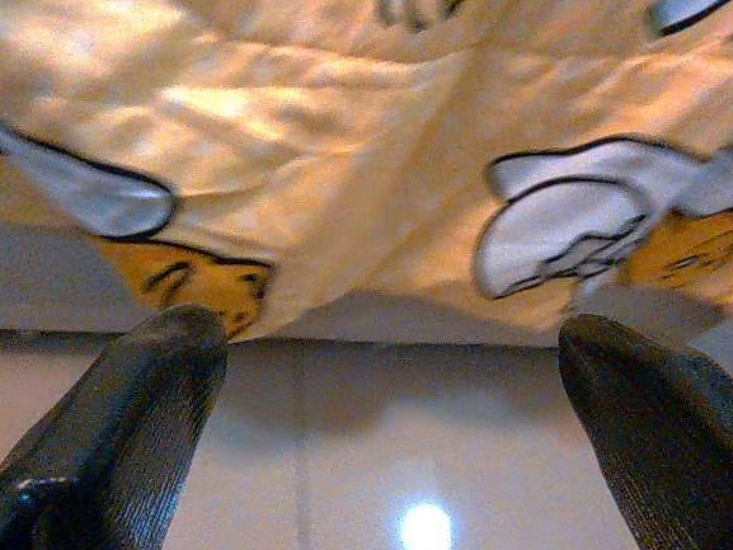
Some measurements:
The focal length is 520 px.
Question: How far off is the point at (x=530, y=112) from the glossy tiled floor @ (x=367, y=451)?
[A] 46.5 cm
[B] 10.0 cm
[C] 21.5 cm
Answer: A

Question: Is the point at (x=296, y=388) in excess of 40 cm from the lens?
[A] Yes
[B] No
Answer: A

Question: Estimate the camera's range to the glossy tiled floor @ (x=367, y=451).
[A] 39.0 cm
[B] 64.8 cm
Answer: B

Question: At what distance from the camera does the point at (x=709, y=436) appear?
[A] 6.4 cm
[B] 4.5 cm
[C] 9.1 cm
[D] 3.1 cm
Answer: A

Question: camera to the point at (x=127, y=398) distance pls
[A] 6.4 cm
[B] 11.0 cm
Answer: A

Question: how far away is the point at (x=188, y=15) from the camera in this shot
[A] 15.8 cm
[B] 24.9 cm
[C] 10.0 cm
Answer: B

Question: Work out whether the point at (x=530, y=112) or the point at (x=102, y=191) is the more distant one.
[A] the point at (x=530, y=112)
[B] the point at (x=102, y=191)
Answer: A

